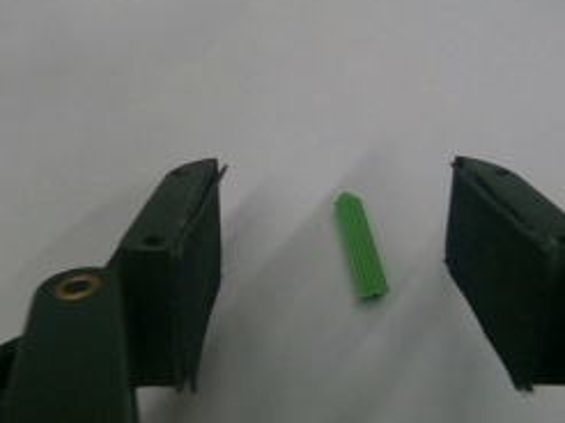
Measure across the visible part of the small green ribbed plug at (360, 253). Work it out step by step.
Physical size ~ 2.6 cm
Endpoints: (344, 193), (373, 297)
Size in pixels = sqrt((373 - 344)**2 + (297 - 193)**2) = 108 px
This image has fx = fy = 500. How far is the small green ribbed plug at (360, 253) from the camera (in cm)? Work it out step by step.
Depth = focal length * physical size / size in pixels = 500 * 2.6 / 108 = 12.0 cm
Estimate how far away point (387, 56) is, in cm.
15.0
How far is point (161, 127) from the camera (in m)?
0.13
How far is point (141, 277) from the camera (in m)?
0.07
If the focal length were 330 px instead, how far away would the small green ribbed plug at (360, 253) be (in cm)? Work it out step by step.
Depth = focal length * physical size / size in pixels = 330 * 2.6 / 108 = 7.9 cm
